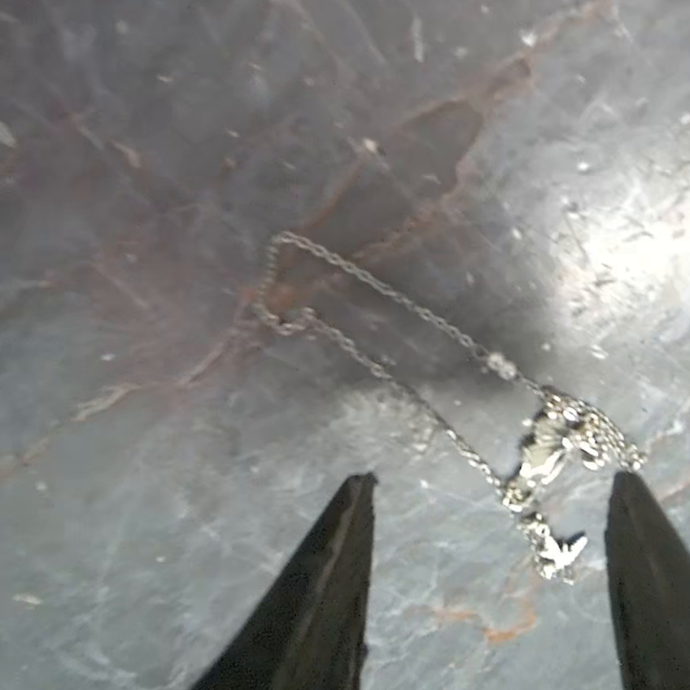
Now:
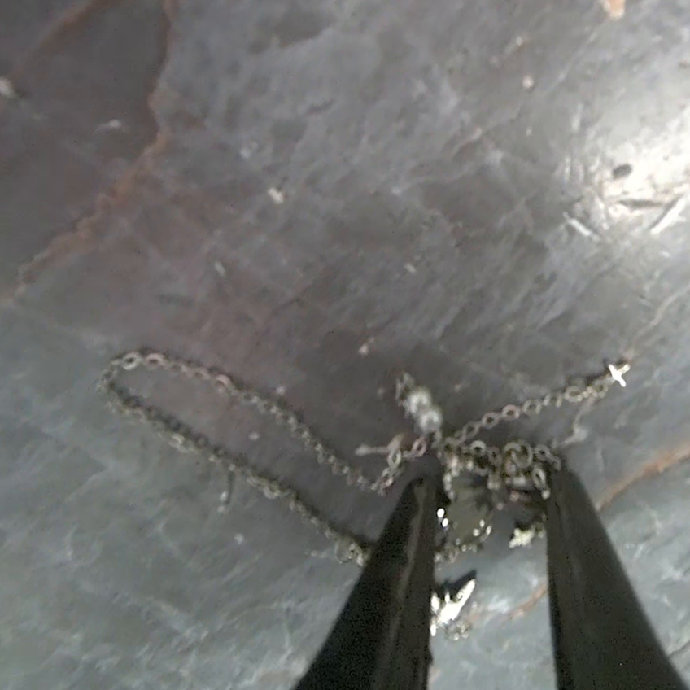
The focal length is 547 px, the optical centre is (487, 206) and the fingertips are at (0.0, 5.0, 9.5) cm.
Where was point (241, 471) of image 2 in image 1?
[441, 428]
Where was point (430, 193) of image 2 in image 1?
[613, 245]
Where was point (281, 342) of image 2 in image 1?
[495, 334]
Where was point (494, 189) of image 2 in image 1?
[652, 248]
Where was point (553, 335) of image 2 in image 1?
[672, 352]
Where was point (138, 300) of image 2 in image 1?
[409, 294]
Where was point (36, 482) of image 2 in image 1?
[294, 420]
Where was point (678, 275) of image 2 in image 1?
out of view
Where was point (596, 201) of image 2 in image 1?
out of view
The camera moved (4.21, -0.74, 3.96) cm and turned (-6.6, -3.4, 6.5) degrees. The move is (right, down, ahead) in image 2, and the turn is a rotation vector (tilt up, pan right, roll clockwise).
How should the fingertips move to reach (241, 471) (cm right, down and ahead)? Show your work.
Match in image 1: (441, 428)
Lens distortion: small
Without the rotation = (441, 428) rotated by (6.6, 3.4, -6.5) degrees = (496, 359)
Shift in x = 496 - 241 = 255 px
Pixels from centre = 496 - 487 = 9 px
Depth = (focal length · move right - pixels from centre · move ahead) / shift = (547 · 4.21 - 9 · 3.96) / 255 = (2302.87 - 35.64) / 255 = 2267.23 / 255 = 8.9 cm
Right of the camera ≈ -4.0 cm
Down from the camera ≈ 4.0 cm
From the fingertips = (right, down, depth) - fingertips = (-4.0, 4.0, 8.9) - (0.0, 5.0, 9.5) = (-4.0, -1.0, -0.6) cm
Between the fingers? maybe
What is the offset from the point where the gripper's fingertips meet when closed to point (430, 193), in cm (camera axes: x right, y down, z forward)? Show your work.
Match in image 1: (613, 245)
Lens distortion: small
Without the rotation = (613, 245) rotated by (6.6, 3.4, -6.5) degrees = (648, 166)
Shift in x = 648 - 430 = 218 px
Pixels from centre = 648 - 487 = 161 px
Depth = (focal length · move right - pixels from centre · move ahead) / shift = (547 · 4.21 - 161 · 3.96) / 218 = (2302.87 - 637.56) / 218 = 1665.31 / 218 = 7.6 cm
Right of the camera = (x - centre x) · depth / focal length = (430 - 487) · 7.6 / 547 = -0.8 cm
Down from the camera = (y - centre y) · depth / focal length = (193 - 206) · 7.6 / 547 = -0.2 cm
From the fingertips = (right, down, depth) - fingertips = (-0.8, -0.2, 7.6) - (0.0, 5.0, 9.5) = (-0.8, -5.2, -1.9) cm
Between the fingers? no
